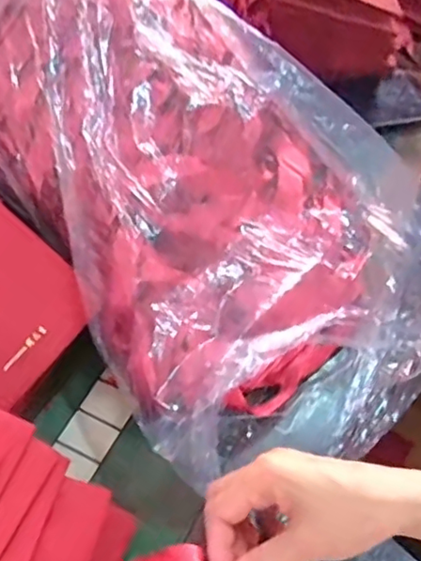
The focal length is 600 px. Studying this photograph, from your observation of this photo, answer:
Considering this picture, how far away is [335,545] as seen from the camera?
0.332m

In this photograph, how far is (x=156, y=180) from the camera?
448mm

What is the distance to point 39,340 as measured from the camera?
439 mm

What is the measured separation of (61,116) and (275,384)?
0.266 metres

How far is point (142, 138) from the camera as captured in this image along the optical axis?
1.520 feet

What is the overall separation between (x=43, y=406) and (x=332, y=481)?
239mm

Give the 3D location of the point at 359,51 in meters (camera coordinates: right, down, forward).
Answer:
(0.151, -0.229, 0.659)

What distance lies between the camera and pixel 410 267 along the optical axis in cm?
53.1

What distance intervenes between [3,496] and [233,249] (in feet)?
0.793

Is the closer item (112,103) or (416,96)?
(112,103)

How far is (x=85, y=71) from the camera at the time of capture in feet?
1.591

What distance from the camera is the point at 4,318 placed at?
1.430 ft

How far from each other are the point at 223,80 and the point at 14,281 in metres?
0.220

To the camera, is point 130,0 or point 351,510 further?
point 130,0

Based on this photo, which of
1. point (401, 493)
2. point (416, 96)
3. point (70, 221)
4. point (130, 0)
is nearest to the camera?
point (401, 493)

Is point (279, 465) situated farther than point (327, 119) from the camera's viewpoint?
No

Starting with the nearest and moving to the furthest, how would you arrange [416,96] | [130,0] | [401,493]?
[401,493] < [130,0] < [416,96]

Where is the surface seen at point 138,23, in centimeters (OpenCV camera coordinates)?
(-5.6, -19.5, 50.0)

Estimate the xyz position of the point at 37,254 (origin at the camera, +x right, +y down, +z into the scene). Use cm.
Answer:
(-13.0, -1.8, 45.8)

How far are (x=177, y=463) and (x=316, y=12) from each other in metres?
0.456

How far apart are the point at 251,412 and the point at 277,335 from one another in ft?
0.213

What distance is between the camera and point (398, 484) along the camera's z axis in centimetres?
33.3

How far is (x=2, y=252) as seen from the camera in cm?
44.6
